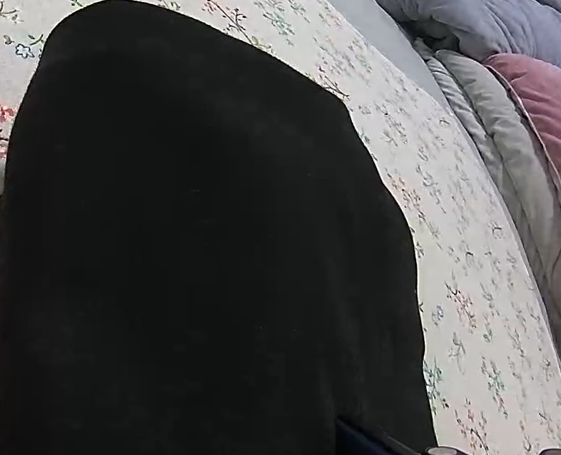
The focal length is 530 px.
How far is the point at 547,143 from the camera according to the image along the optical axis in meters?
0.818

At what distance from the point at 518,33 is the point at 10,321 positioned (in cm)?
123.9

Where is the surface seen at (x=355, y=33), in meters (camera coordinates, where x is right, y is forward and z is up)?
(0.109, 0.674, 0.256)

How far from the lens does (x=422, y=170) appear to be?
515mm

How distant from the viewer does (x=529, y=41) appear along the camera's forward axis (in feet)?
3.625

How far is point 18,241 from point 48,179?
0.019 m

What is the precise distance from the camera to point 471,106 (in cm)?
94.6

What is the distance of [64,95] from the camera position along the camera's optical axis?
0.139 m

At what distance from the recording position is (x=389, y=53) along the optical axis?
782 mm

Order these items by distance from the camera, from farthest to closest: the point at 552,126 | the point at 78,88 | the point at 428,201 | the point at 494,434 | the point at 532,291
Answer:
the point at 552,126
the point at 532,291
the point at 428,201
the point at 494,434
the point at 78,88

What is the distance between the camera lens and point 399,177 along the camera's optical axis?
0.446 m

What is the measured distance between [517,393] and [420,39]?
835 mm

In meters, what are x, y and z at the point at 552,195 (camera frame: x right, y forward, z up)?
(0.446, 0.786, 0.064)

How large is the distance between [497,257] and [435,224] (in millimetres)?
206

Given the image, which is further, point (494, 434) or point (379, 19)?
point (379, 19)

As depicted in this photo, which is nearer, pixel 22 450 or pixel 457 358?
pixel 22 450

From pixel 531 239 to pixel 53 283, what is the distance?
824 mm

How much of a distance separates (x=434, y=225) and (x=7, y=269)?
15.80 inches

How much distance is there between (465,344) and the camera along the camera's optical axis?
1.268 ft

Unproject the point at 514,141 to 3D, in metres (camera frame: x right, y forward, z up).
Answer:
(0.413, 0.859, 0.155)

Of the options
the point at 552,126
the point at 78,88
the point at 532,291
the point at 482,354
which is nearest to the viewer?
the point at 78,88

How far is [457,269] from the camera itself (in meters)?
0.452

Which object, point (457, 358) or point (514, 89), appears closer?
point (457, 358)
